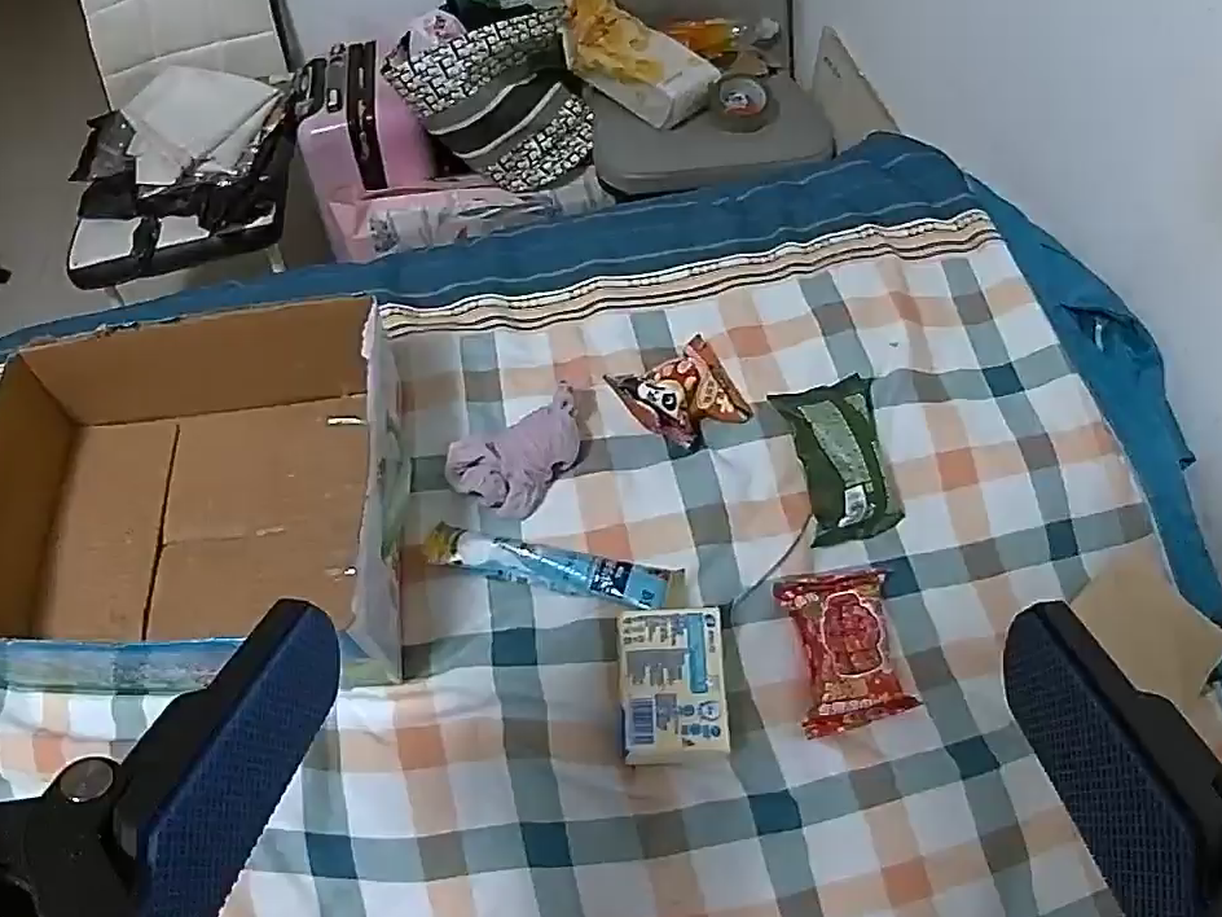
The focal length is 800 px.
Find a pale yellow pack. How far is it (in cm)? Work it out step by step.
Location: (673, 684)
Edge pixels: (619, 689), (725, 682)
Span in pixels = √((725 - 619)² + (689 - 682)²) = 106 px
Actual span ≈ 6.2 cm
Distance from the camera = focal length · actual span / span in pixels = 800 · 6.2 / 106 = 46.8 cm
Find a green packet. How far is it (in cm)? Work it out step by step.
Location: (839, 459)
Edge pixels: (819, 386), (859, 539)
Span in pixels = √((859 - 819)² + (539 - 386)²) = 158 px
Actual span ≈ 11.3 cm
Distance from the camera = focal length · actual span / span in pixels = 800 · 11.3 / 158 = 57.2 cm
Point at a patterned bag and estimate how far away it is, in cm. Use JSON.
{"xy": [496, 86], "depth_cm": 119.4}
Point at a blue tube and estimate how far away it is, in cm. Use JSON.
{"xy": [548, 566], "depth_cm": 50.6}
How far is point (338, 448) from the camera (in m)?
0.562
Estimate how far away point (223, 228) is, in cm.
110.9
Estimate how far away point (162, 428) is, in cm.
56.2
